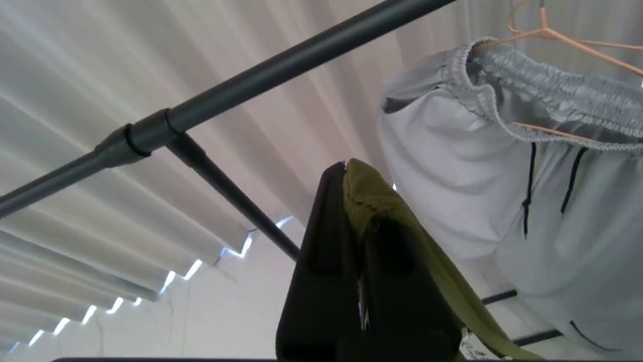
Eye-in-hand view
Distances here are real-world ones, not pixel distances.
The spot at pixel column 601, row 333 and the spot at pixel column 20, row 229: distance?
around 181.0cm
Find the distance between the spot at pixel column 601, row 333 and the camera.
around 67.8cm
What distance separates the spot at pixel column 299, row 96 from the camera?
around 111.5cm
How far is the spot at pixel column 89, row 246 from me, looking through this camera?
around 140.2cm
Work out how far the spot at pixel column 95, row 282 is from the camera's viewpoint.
around 153.5cm
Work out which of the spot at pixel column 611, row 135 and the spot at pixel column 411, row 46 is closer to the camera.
the spot at pixel column 611, row 135
